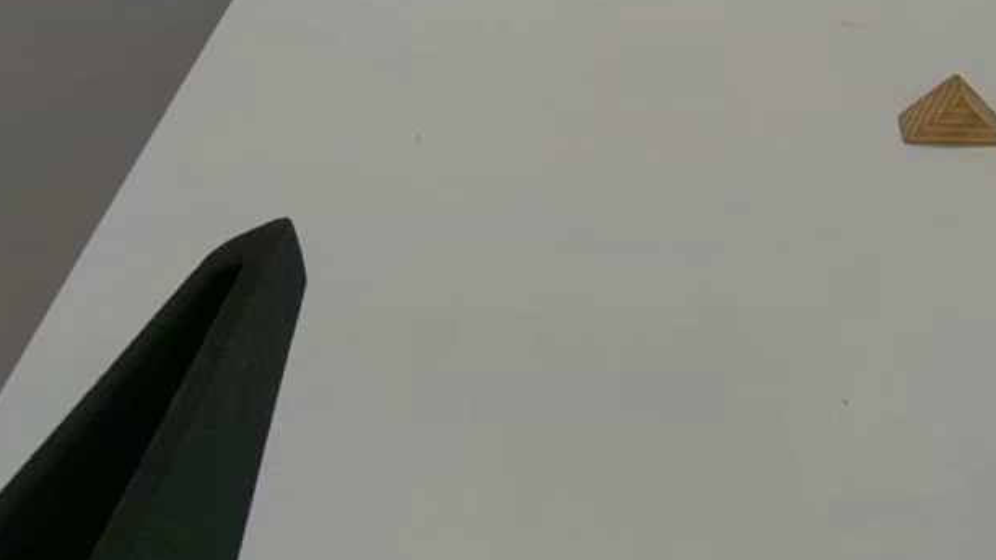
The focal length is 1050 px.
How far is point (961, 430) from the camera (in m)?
0.367
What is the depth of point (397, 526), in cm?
34.5
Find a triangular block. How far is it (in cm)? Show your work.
Pixel: (954, 116)
Endpoints: (905, 109), (991, 109)
Apparent span = 991 - 905 = 86 px
Actual span ≈ 4.0 cm
Distance = focal length * actual span / apparent span = 1050 * 4.0 / 86 = 48.8 cm
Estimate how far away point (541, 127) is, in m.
0.519
